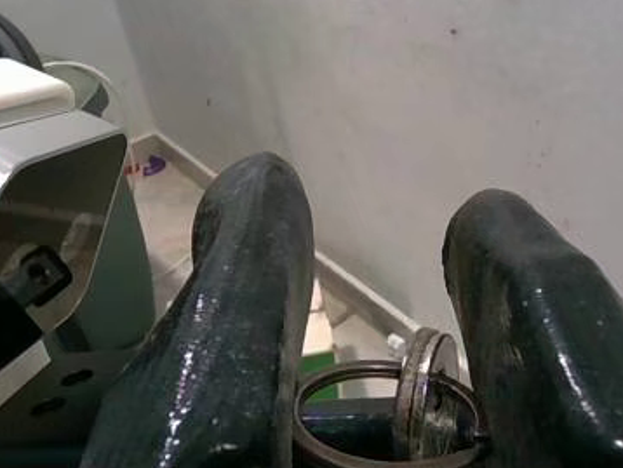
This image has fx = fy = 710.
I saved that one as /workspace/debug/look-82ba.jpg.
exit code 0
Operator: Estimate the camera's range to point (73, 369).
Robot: roughly 5.3 inches
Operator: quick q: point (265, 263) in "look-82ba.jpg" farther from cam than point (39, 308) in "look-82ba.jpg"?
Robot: no
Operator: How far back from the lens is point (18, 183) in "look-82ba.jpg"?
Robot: roughly 4.1 inches
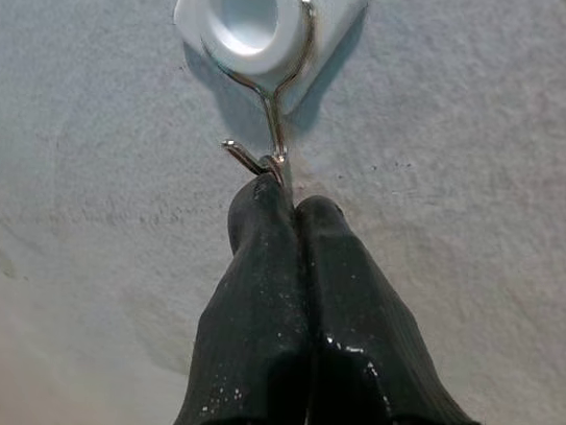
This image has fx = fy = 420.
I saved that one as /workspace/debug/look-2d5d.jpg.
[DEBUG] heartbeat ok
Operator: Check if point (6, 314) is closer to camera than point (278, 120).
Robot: no
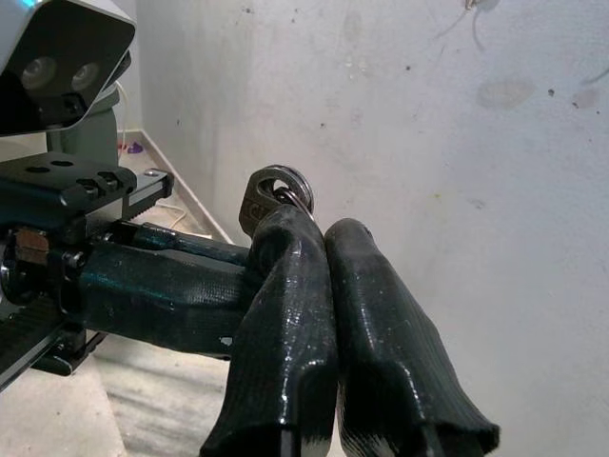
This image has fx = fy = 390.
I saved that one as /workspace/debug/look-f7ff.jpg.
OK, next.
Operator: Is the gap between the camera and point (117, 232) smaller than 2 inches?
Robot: no
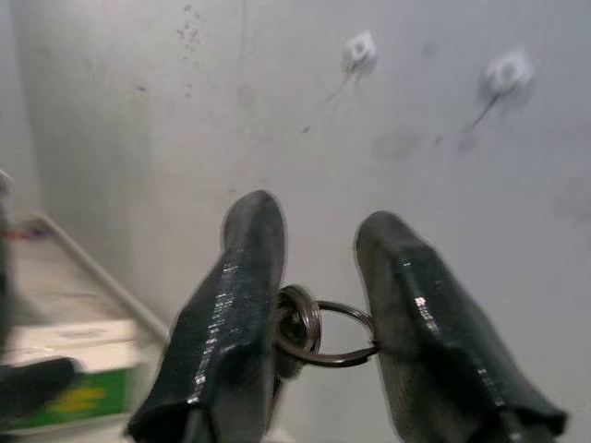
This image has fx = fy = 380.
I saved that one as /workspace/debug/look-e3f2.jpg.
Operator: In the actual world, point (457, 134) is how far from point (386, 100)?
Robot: roughly 4.7 inches
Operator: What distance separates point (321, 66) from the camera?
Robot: roughly 25.0 inches
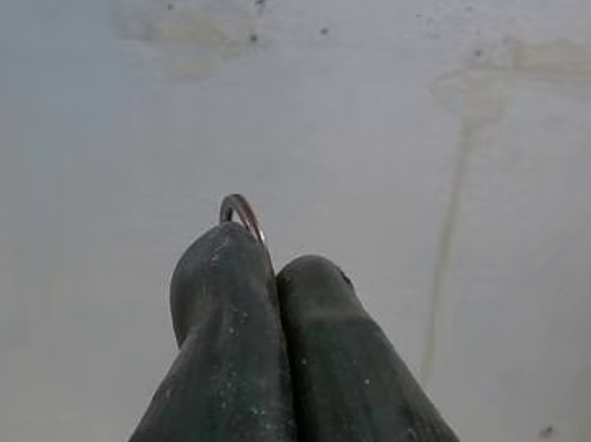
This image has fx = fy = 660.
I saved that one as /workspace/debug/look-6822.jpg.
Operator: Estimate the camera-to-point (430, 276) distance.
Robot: roughly 23.4 inches
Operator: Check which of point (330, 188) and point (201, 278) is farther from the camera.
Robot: point (330, 188)
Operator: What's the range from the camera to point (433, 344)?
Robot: roughly 24.4 inches
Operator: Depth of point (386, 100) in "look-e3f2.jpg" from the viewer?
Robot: roughly 22.5 inches
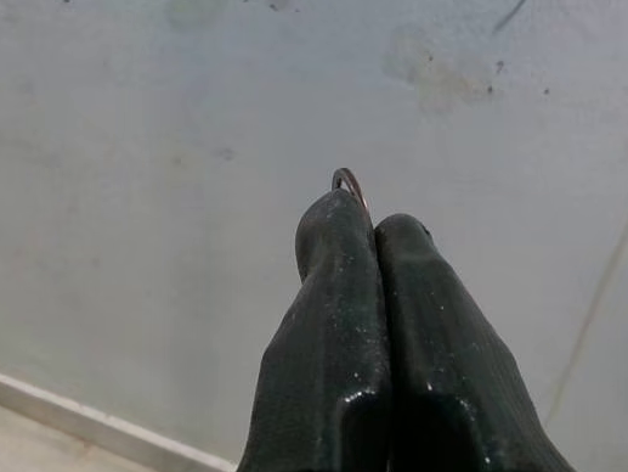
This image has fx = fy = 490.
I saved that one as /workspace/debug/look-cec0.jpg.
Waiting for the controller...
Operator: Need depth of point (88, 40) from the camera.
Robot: roughly 24.8 inches
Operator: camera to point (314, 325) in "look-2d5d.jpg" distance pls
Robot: roughly 2.4 inches
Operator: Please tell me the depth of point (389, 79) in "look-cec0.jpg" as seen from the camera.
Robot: roughly 20.5 inches
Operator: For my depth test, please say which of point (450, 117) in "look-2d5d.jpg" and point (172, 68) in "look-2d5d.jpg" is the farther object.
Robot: point (172, 68) in "look-2d5d.jpg"
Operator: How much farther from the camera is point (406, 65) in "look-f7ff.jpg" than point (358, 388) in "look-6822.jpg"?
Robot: 23.7 inches
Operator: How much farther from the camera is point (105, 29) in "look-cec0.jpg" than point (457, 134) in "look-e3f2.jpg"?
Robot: 3.8 inches
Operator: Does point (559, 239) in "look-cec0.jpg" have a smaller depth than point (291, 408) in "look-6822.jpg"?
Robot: no
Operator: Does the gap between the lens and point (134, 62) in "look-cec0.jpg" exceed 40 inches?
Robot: no
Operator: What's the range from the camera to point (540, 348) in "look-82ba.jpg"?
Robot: roughly 2.6 inches
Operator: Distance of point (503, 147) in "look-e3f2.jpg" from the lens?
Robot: roughly 19.1 inches
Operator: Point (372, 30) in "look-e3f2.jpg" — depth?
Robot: roughly 22.3 inches
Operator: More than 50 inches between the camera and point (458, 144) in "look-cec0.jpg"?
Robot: no
